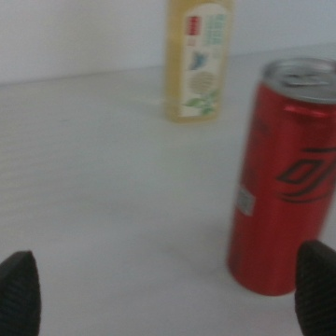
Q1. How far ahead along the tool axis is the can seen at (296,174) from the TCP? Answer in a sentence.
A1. Projected onto the approach axis, the distance from the fingertips to the can seen at (296,174) comes to 10.6 cm.

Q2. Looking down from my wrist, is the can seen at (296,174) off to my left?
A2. no

